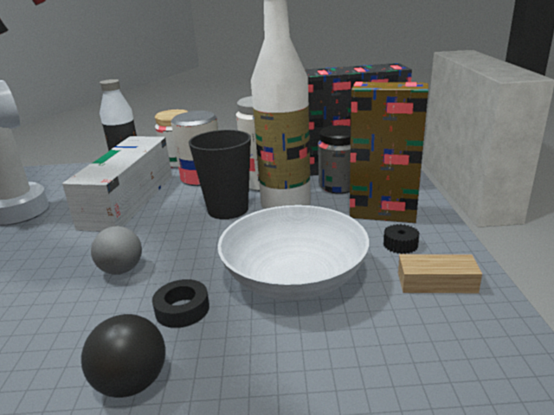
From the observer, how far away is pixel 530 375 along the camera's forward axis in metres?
0.385

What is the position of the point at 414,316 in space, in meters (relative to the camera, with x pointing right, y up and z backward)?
(0.137, -0.109, -0.458)

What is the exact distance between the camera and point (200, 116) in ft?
2.469

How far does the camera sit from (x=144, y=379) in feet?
1.209

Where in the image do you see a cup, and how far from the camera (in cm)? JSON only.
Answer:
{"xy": [223, 171], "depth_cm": 62.1}

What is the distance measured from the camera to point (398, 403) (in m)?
0.369

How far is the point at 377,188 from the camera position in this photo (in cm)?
61.4

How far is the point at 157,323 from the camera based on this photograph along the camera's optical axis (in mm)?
472

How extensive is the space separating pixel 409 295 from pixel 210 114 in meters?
0.442

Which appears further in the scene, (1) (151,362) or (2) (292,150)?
(2) (292,150)

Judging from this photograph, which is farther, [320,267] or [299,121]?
[299,121]

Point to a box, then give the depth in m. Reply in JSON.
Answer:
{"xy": [118, 183], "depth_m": 0.643}

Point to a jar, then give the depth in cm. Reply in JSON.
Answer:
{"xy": [334, 159], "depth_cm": 68.8}

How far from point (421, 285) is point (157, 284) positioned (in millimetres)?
294

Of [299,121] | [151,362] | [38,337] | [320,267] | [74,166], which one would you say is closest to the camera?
[151,362]

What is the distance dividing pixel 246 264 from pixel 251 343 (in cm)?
11.5

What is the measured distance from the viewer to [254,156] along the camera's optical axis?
0.711 m

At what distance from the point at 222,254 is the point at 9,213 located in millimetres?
374

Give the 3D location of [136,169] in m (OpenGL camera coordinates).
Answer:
(-0.209, 0.057, -0.691)

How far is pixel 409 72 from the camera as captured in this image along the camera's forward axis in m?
0.724
